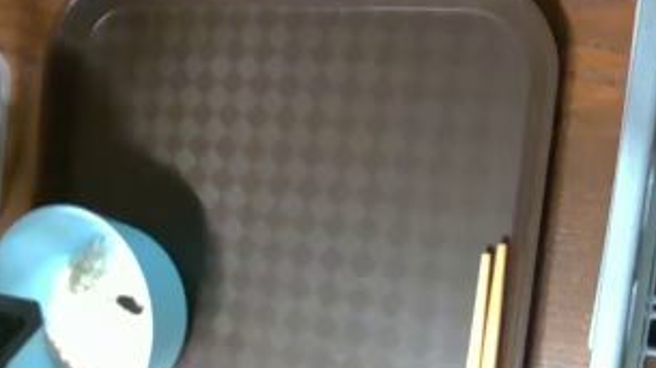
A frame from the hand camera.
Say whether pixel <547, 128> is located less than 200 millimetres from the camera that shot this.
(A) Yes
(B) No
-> B
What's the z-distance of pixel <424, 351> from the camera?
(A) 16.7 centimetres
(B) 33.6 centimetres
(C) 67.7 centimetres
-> B
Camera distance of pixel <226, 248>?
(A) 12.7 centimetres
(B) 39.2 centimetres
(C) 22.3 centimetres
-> B
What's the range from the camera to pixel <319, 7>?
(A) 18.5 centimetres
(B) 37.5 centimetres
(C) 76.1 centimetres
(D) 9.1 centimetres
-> B
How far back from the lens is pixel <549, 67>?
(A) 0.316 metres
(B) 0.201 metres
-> A
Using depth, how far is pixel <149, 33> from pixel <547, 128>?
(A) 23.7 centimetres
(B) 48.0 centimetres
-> A
